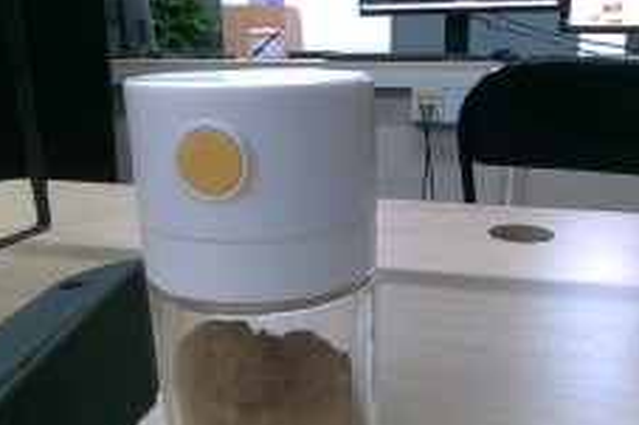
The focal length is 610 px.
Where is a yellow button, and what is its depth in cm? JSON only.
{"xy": [209, 156], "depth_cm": 12.6}
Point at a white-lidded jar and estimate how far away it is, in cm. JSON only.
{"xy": [254, 173], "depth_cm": 12.8}
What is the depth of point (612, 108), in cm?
84.8
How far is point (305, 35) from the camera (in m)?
4.613
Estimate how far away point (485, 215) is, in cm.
52.2
